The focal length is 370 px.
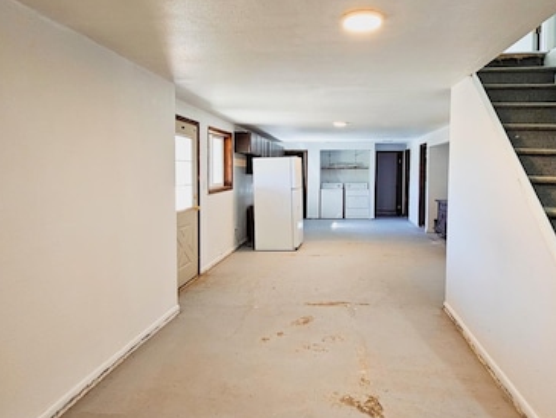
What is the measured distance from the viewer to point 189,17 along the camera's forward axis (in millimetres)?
1822

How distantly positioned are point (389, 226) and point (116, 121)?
6.77m

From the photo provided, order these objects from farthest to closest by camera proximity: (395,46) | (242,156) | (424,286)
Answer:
(242,156)
(424,286)
(395,46)

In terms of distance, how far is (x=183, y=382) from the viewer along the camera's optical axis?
2.39 metres

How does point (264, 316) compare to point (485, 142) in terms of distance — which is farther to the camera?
point (264, 316)

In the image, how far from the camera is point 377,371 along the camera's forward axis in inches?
95.3

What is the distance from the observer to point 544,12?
1615mm

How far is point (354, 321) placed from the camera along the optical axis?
3.24 metres

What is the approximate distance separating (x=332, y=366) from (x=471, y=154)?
1.85 m

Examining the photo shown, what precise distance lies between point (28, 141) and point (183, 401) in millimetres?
1575

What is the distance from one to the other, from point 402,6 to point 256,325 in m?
2.60

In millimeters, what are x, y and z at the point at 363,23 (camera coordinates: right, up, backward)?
(440, 938, -1817)

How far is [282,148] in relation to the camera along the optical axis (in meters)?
9.57

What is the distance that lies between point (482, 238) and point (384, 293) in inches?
62.0

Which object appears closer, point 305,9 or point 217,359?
point 305,9

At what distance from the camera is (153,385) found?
7.78 feet

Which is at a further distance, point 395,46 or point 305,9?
point 395,46

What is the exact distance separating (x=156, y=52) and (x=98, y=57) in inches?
13.1

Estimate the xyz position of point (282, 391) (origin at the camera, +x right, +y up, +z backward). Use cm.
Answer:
(4, -106, -225)

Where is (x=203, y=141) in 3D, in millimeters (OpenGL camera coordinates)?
(-913, 873, -4801)

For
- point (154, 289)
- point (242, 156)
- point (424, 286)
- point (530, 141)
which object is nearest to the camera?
point (530, 141)

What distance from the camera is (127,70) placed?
103 inches

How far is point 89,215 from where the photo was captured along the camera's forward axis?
232 cm
